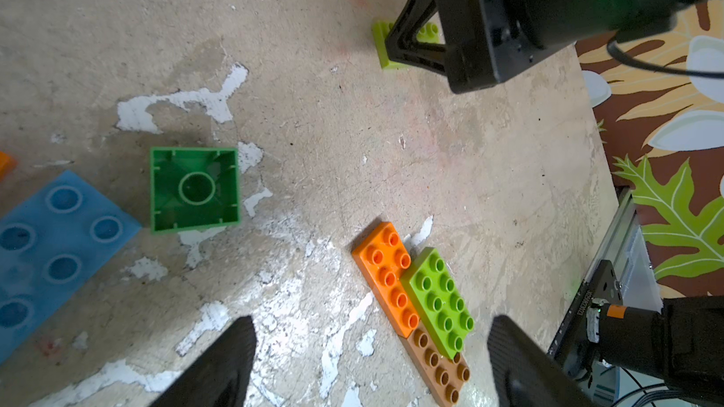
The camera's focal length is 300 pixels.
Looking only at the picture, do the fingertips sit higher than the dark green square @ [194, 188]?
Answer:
no
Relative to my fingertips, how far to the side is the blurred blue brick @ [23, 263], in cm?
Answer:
11.9cm to the left
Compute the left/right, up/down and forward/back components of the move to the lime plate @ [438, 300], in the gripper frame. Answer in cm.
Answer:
4.1cm to the right, 7.6cm down, 7.6cm forward
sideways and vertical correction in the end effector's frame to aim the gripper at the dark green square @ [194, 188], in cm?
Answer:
7.6cm to the left, 2.3cm up
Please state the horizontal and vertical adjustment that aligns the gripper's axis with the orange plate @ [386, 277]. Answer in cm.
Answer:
0.6cm to the right, 5.2cm down
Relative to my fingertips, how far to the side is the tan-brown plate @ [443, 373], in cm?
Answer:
4.6cm to the right
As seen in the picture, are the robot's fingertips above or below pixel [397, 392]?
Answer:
above
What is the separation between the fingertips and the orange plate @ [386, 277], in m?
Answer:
0.090m
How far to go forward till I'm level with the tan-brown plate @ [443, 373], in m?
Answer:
0.059m
